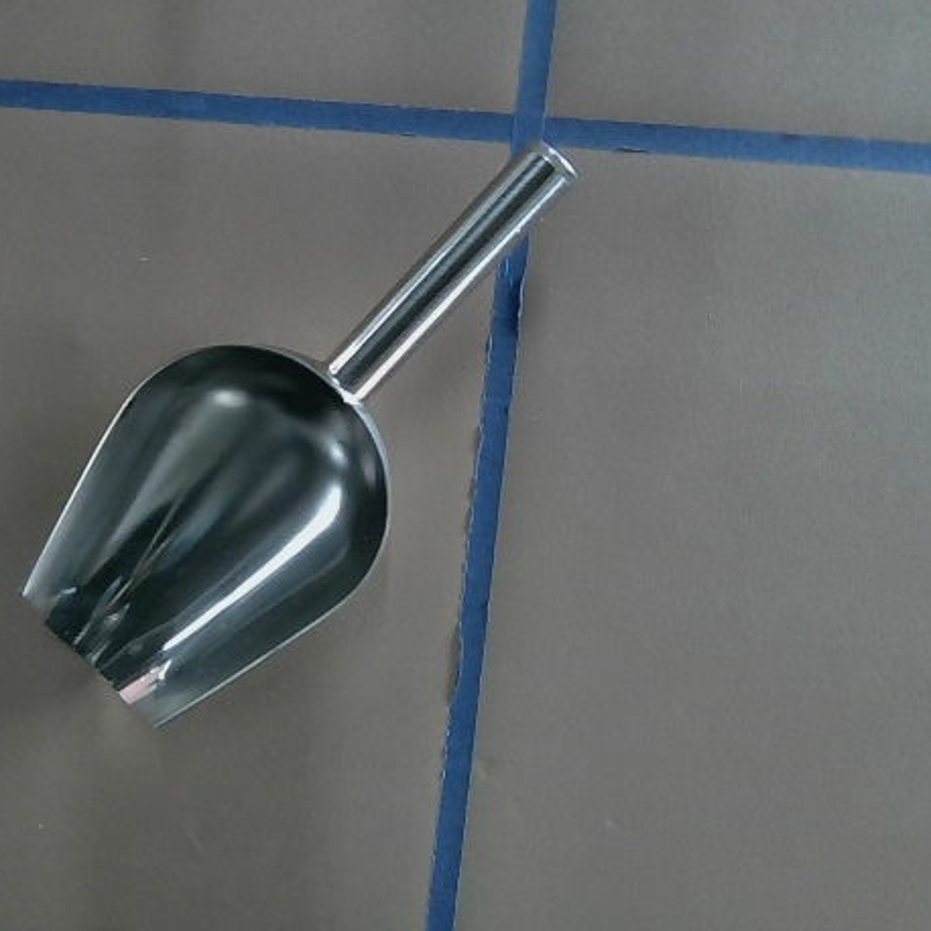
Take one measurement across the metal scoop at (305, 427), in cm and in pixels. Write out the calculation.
Physical size ≈ 23.4 cm
Edge pixels: (79, 654), (568, 165)
Apparent size = √((568 − 79)² + (654 − 165)²) = 692 px
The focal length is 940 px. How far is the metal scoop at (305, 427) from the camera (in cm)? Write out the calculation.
Distance = focal length × physical size / apparent size = 940 × 23.4 / 692 = 31.8 cm
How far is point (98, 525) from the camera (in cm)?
32.4
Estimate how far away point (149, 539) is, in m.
0.322
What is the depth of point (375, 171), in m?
0.336
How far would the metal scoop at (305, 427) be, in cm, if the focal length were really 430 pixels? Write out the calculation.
Distance = focal length × physical size / apparent size = 430 × 23.4 / 692 = 14.5 cm
